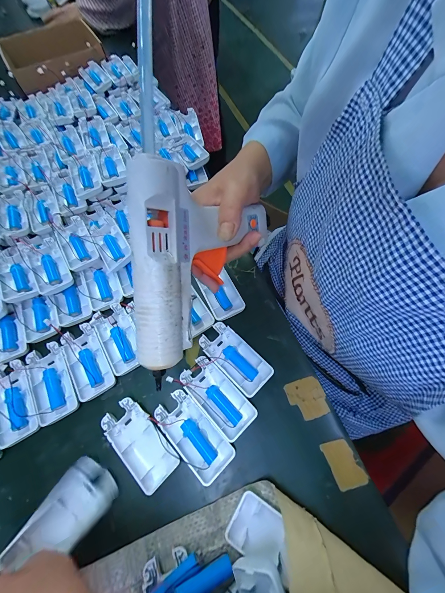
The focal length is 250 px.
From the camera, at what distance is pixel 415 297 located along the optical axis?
0.15 m

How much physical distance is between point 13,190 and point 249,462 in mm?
555

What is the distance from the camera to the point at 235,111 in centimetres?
197.3

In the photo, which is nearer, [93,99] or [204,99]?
[93,99]

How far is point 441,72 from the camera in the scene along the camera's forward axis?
13.3 cm

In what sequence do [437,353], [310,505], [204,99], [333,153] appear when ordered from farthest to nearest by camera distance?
[204,99] > [310,505] > [333,153] > [437,353]

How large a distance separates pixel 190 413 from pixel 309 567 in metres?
0.17

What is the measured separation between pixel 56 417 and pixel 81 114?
53.3 cm

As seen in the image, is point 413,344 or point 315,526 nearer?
point 413,344

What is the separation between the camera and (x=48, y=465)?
278mm

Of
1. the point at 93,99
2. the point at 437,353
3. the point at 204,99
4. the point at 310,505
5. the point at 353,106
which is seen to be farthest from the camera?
the point at 204,99

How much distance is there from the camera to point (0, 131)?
0.49 metres

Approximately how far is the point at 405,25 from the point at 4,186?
56.8 cm

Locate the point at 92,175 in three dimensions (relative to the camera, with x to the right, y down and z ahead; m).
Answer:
(-0.219, -0.202, 0.422)

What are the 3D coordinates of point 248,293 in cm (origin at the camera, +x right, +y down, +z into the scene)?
(3.6, -0.4, 35.2)

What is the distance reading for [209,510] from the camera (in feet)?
0.85

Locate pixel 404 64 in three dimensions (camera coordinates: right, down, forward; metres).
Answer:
(0.112, -0.143, 0.155)

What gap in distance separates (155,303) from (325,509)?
0.871 ft

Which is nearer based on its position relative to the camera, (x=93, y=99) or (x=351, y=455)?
(x=351, y=455)

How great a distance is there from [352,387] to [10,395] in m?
0.43

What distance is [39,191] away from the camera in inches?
17.15

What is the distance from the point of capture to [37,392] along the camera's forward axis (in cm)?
30.2

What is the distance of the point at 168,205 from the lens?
0.663 ft
